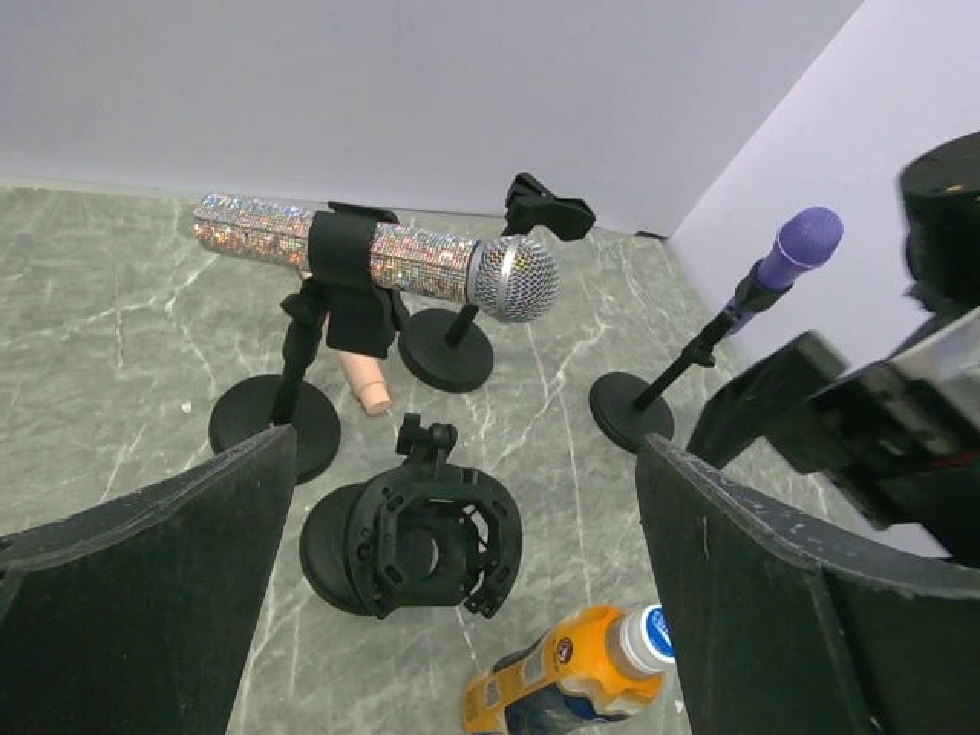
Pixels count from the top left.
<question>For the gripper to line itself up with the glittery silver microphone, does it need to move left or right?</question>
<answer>right</answer>
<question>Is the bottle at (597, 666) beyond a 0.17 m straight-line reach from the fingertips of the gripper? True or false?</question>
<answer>True.</answer>
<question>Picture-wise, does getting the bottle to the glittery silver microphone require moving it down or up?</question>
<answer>up</answer>
